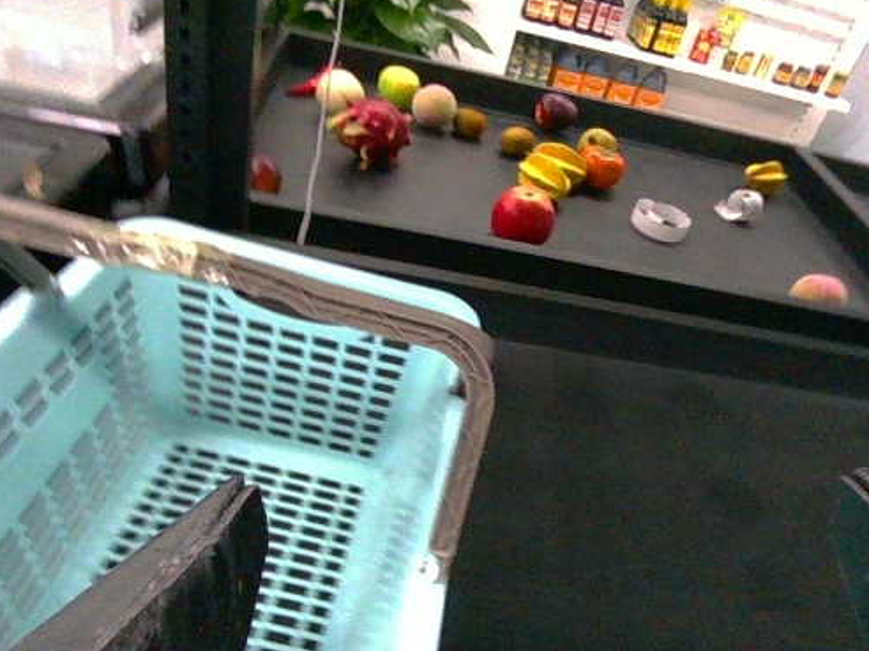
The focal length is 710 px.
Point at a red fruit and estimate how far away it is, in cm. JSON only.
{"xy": [521, 217], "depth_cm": 103.8}
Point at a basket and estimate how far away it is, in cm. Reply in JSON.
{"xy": [184, 359], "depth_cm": 58.8}
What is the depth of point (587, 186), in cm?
131.0
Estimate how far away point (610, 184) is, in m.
1.31
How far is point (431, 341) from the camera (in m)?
0.33
